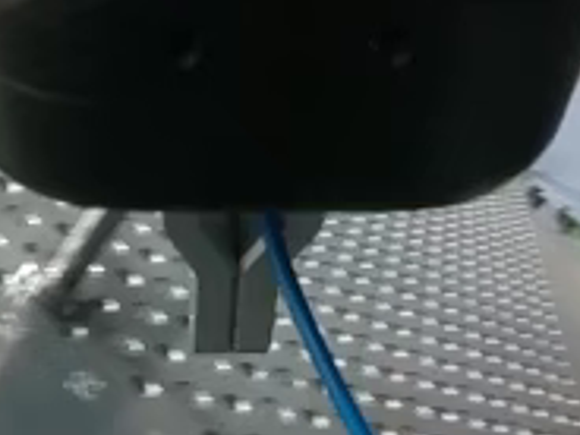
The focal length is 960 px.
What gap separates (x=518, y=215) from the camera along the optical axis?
2.275 ft

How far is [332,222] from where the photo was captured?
400 millimetres

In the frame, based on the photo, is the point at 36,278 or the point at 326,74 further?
the point at 36,278

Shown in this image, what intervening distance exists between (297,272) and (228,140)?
243mm

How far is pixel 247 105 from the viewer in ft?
0.270

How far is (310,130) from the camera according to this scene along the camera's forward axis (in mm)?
85

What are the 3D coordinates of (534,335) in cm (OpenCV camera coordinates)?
(10.9, 5.4, 44.8)

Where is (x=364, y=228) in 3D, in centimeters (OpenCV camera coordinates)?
(3.2, 0.5, 42.4)

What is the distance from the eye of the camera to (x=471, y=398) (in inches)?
13.02

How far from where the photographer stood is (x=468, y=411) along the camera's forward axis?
320 mm

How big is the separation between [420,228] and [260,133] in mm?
406

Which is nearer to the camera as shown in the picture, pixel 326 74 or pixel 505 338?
pixel 326 74

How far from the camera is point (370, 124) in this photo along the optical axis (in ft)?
0.281

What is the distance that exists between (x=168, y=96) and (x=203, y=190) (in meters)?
0.011

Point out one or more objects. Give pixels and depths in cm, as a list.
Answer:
- thin upright metal post (77,253): 21.0 cm

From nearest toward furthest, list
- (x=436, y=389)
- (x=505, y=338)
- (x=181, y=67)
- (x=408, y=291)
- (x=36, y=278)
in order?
(x=181, y=67) → (x=36, y=278) → (x=436, y=389) → (x=408, y=291) → (x=505, y=338)

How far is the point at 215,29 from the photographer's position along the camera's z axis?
0.254 feet
